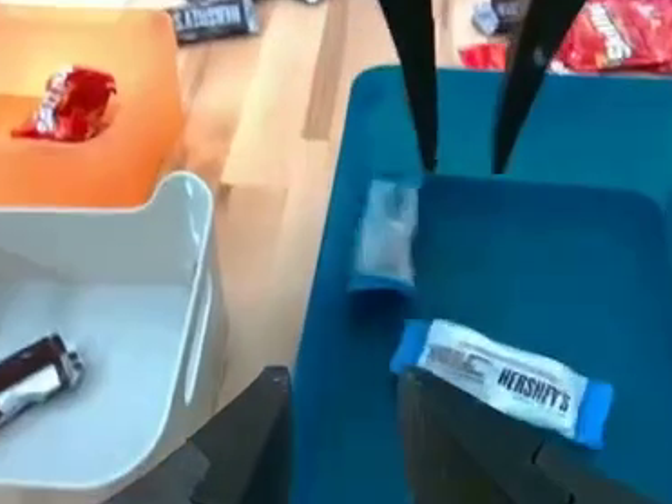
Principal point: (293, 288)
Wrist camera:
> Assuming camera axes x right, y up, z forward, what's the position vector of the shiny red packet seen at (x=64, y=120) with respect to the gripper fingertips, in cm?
[-15.0, 12.2, 24.9]
